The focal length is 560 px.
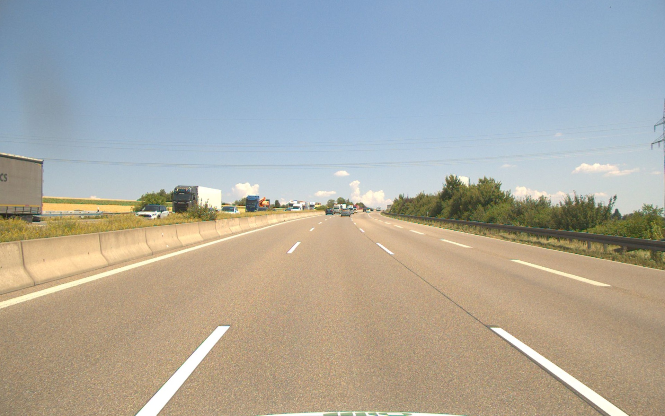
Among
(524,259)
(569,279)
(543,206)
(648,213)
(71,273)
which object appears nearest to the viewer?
(71,273)

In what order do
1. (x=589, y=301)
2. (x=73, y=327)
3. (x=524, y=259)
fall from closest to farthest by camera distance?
(x=73, y=327) → (x=589, y=301) → (x=524, y=259)

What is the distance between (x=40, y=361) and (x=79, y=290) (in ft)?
16.3

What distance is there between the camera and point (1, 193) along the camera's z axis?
30.3 m

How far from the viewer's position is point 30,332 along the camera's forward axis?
22.4 ft

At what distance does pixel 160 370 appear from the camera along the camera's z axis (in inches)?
213

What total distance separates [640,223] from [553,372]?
891 inches

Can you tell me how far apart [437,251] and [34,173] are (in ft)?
82.7

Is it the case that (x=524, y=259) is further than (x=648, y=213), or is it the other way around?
(x=648, y=213)

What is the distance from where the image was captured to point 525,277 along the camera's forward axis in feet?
43.7

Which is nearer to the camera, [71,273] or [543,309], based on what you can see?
[543,309]

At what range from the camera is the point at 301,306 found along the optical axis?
8.93 meters

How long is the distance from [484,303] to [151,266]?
883 cm

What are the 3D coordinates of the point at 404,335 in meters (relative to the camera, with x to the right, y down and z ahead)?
(0.82, 1.55, 6.96)

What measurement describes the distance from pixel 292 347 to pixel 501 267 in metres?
10.9

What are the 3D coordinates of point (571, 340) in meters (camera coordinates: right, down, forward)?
(2.84, 1.58, 6.81)

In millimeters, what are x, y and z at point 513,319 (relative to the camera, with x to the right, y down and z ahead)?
(2552, 1593, 8136)

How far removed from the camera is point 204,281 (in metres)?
11.7

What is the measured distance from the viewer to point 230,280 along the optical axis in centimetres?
1195

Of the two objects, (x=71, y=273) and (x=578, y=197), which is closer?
(x=71, y=273)

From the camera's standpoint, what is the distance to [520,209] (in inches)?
1658

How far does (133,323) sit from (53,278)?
4617 mm

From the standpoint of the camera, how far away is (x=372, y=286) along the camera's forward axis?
11.3 meters
